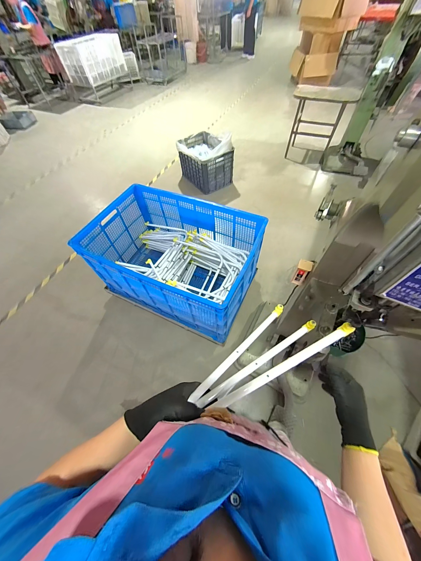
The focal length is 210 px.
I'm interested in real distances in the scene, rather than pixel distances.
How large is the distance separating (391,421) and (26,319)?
9.283ft

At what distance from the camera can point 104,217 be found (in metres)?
1.42

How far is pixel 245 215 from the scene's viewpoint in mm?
1335

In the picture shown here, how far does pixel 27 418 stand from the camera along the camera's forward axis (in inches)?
56.84

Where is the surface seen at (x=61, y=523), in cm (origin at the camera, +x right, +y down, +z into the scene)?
(-12.3, 20.0, 17.0)

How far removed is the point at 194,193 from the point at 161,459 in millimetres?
2676

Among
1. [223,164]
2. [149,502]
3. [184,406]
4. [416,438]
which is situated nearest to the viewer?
[149,502]

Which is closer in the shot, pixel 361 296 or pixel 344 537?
pixel 344 537

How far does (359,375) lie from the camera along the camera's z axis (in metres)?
1.55

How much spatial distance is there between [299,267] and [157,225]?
1.42 m

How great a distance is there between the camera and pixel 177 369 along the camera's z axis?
1487 millimetres

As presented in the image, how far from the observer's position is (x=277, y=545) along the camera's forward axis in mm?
169

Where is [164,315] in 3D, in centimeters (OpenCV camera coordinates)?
(-34.7, 26.0, 153.7)

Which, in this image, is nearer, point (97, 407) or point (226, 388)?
point (226, 388)

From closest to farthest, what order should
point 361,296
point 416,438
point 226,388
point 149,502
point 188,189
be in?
point 149,502
point 361,296
point 226,388
point 416,438
point 188,189

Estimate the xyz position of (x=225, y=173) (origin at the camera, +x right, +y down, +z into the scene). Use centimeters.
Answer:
(18.2, -129.4, 248.1)

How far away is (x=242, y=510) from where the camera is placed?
0.20m

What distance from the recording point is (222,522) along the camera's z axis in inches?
7.14

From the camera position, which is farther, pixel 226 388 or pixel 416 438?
pixel 416 438

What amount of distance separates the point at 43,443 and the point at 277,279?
2.06 m

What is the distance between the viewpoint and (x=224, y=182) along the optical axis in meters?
2.56

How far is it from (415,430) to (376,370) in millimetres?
393

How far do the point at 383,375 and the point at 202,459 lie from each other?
73.93 inches
